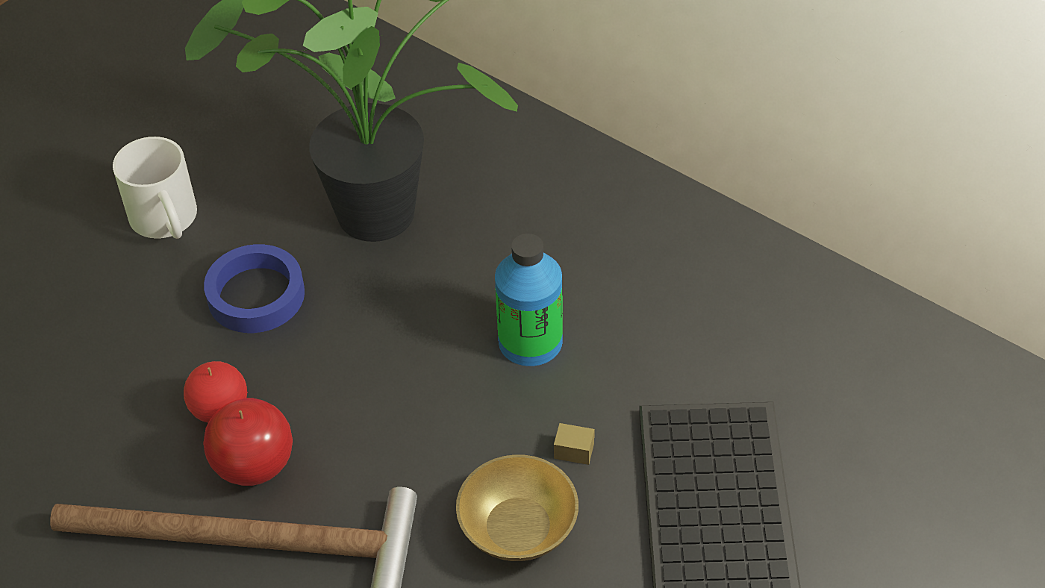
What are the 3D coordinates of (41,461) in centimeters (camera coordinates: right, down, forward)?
(-46.2, 16.1, 158.8)

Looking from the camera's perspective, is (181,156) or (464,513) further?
(181,156)

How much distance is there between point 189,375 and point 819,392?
0.613 meters

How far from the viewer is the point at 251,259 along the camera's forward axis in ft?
5.676

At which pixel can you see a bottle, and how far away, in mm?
[529, 303], 1574 mm

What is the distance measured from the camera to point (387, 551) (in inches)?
58.37

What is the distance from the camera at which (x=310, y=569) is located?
150.3 centimetres

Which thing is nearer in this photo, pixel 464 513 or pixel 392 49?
pixel 464 513

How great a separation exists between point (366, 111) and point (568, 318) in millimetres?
294

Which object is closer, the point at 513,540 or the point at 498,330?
the point at 513,540

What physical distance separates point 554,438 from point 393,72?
558 millimetres

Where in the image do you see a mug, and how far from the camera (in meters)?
(158,200), 1.730 meters

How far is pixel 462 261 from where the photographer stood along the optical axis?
68.54 inches

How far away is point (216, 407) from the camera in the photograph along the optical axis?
5.166ft

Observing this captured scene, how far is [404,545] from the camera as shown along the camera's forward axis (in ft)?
4.899

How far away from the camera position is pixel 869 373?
5.355ft

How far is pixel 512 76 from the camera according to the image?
2.194 meters

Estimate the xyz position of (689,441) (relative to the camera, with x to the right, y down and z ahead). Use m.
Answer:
(0.158, 0.140, 1.568)

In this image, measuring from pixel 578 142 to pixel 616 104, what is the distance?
0.255m
